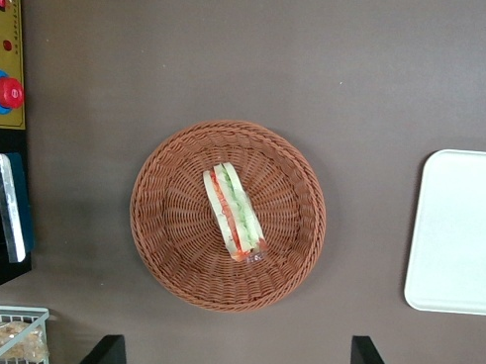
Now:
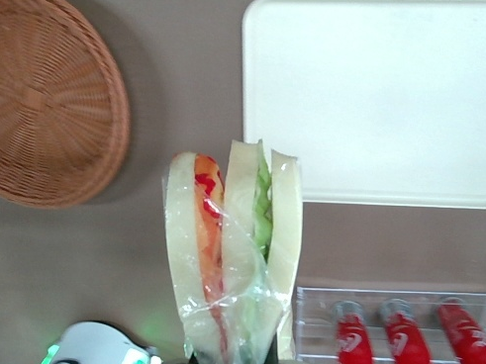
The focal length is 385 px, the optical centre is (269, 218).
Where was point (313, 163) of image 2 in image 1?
[463, 280]
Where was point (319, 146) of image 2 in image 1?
[470, 266]
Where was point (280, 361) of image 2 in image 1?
on the gripper
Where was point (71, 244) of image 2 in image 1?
[223, 342]
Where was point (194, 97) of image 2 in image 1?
[368, 220]
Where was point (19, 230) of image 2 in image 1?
[174, 327]
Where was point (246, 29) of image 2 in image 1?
[423, 171]
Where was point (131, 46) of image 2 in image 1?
[321, 177]
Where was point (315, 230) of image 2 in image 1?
[456, 337]
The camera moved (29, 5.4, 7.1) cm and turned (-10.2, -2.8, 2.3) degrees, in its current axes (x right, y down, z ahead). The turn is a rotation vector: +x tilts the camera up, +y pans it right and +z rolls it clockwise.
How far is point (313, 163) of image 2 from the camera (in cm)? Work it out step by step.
Same point in image 1: (463, 280)
Lens distortion: small
Corrected for the turn = (463, 280) rotated by (10.2, 2.8, -2.3) degrees = (486, 203)
Disparity in x = 486 − 313 = 173 px
Pixels from centre = 486 − 269 = 217 px
Depth = (focal length × move right − pixels from centre × move ahead) / disparity = (385 × 29 − 217 × 7.1) / 173 = (11165 − 1540.7) / 173 = 9624.3 / 173 = 55.6 cm
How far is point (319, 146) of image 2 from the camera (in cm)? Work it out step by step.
Same point in image 1: (470, 266)
Lens distortion: small
Corrected for the turn = (470, 266) rotated by (10.2, 2.8, -2.3) degrees = (494, 189)
Disparity in x = 494 − 319 = 175 px
Pixels from centre = 494 − 269 = 225 px
Depth = (focal length × move right − pixels from centre × move ahead) / disparity = (385 × 29 − 225 × 7.1) / 175 = (11165 − 1597.5) / 175 = 9567.5 / 175 = 54.7 cm
